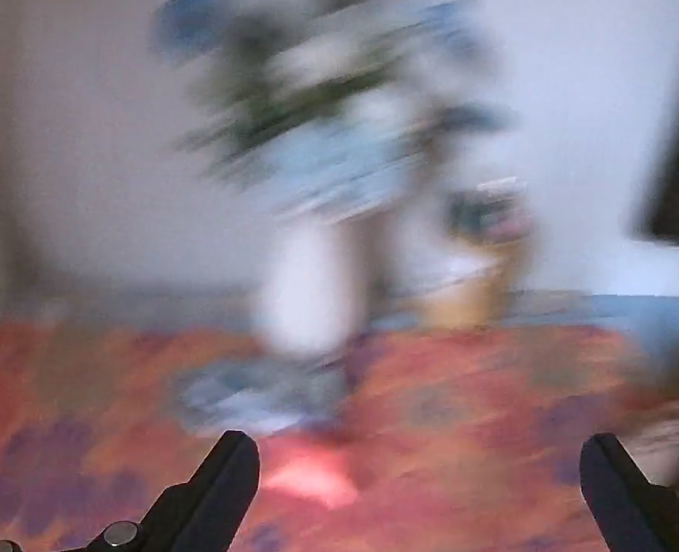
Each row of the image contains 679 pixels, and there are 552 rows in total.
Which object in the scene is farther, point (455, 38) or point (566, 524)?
point (455, 38)

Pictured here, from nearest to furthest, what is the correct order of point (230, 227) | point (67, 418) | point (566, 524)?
point (566, 524) → point (67, 418) → point (230, 227)

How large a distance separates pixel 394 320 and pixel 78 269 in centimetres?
36.8

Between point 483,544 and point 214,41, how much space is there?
437mm

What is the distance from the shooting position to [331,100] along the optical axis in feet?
1.13

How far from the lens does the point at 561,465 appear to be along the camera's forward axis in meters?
0.36

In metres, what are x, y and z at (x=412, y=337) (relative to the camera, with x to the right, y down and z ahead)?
(0.075, 0.063, 0.484)

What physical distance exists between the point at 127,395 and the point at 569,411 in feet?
1.37

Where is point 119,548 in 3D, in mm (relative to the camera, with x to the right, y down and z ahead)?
(-42, 47, 68)

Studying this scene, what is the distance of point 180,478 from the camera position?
32.6cm

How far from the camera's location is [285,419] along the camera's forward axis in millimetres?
353

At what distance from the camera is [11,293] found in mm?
423

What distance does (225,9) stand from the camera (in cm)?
32.8

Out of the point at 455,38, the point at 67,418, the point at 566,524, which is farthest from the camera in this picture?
the point at 455,38

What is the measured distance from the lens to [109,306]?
0.46 metres

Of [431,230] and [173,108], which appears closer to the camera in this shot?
[173,108]

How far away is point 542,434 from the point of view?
0.39 metres

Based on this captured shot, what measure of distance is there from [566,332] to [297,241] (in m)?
0.34

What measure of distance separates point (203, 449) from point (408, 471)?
16.6 cm

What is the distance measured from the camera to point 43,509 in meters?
0.28

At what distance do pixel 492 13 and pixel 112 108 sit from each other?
371 mm

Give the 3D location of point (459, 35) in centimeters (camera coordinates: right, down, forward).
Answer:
(10.6, -23.1, 40.1)

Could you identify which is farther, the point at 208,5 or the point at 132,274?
the point at 132,274
